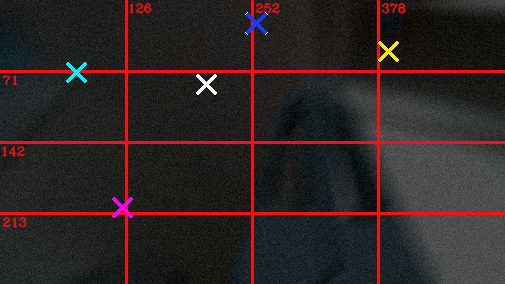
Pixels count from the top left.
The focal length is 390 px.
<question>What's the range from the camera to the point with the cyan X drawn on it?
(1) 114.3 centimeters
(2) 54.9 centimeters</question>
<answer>(1)</answer>
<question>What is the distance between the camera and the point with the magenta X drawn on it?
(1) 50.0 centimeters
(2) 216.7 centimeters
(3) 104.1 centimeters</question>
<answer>(3)</answer>
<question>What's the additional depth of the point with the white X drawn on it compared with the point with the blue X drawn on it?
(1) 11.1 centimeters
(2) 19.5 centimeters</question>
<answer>(2)</answer>
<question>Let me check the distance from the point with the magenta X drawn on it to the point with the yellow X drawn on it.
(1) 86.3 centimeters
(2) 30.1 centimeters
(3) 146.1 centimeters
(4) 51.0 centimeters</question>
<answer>(1)</answer>
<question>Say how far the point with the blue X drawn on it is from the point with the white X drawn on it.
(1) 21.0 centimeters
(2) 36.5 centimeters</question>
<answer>(1)</answer>
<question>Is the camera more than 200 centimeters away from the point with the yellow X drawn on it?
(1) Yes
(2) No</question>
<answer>(2)</answer>
